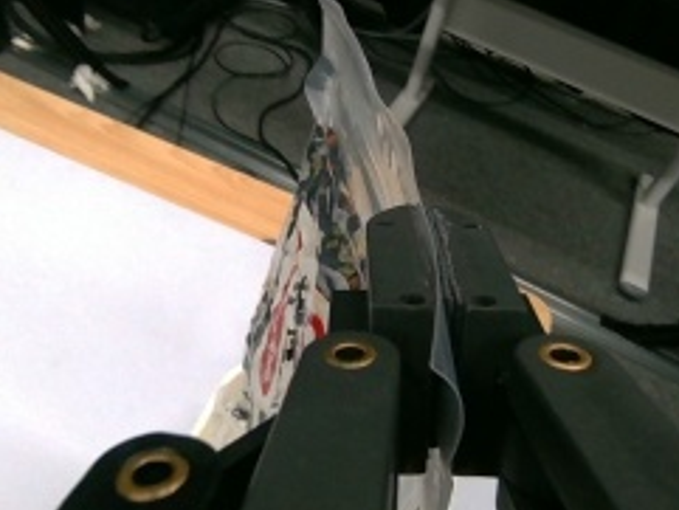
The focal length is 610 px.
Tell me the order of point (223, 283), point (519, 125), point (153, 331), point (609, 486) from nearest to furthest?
point (609, 486) → point (153, 331) → point (223, 283) → point (519, 125)

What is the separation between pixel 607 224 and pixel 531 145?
32.4cm

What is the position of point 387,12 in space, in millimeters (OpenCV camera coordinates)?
(160, -803, 1996)

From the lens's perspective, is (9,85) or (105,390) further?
(9,85)

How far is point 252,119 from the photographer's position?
1.599 m

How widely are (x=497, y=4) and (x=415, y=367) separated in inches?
63.98

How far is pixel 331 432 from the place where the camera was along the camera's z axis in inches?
2.39

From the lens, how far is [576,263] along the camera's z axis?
4.818ft

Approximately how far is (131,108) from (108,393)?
126.7cm

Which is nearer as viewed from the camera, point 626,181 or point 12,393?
point 12,393

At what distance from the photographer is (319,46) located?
6.123 feet

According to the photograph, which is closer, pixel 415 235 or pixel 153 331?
pixel 415 235

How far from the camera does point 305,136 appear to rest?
159.2 centimetres

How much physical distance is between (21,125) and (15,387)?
0.289m

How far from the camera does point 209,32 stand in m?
1.814

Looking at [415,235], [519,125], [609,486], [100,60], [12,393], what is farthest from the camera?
[519,125]

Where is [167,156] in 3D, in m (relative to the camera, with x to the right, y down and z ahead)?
(-0.165, -0.096, 0.596)

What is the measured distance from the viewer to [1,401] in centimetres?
40.5

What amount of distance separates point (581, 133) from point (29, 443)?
176.8 centimetres

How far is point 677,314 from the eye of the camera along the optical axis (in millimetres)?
1416

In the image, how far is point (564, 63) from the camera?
5.050 feet

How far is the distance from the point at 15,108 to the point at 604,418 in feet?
2.160

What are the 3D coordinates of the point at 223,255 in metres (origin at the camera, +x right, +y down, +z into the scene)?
(-0.094, 0.000, 0.509)
